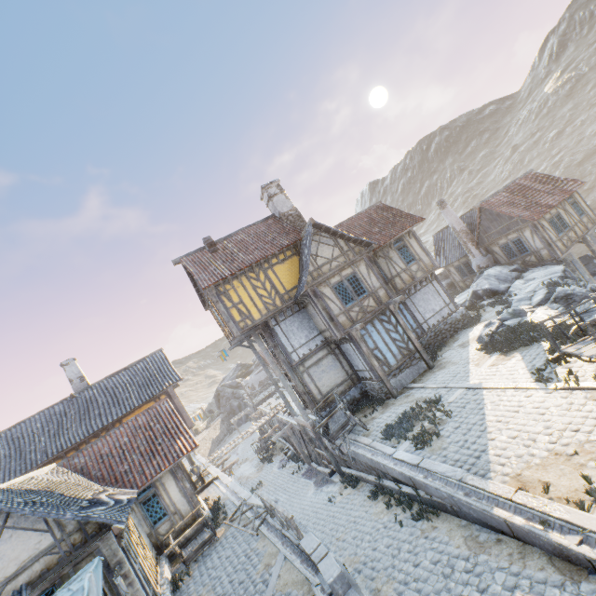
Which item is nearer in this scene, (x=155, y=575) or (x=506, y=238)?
(x=155, y=575)

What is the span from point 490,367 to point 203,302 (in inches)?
636

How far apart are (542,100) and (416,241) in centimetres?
9239

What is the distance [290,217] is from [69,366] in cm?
1831

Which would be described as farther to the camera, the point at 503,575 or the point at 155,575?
the point at 155,575

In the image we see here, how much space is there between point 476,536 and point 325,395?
10093 mm

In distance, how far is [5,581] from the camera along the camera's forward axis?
8.19 m

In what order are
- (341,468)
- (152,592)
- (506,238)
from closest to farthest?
(152,592) → (341,468) → (506,238)

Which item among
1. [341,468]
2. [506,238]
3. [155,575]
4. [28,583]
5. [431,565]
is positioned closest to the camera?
[431,565]

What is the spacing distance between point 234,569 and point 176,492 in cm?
584

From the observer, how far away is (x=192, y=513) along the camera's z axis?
13.7 meters

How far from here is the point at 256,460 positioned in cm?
3019

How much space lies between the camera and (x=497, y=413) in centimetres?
920

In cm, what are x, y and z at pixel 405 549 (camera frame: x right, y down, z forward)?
(289, 677, 801)

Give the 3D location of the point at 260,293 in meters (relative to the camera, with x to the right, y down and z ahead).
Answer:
(-2.09, -0.23, 16.55)

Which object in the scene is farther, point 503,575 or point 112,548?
point 112,548

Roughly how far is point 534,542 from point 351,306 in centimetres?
1113

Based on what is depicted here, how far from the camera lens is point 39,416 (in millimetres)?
18734

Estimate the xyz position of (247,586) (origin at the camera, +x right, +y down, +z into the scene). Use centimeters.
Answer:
(-149, 847, 876)

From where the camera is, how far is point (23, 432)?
17.9 m

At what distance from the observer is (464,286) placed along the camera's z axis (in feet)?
91.7

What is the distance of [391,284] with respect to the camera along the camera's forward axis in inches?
703

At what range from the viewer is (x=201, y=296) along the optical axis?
1945cm
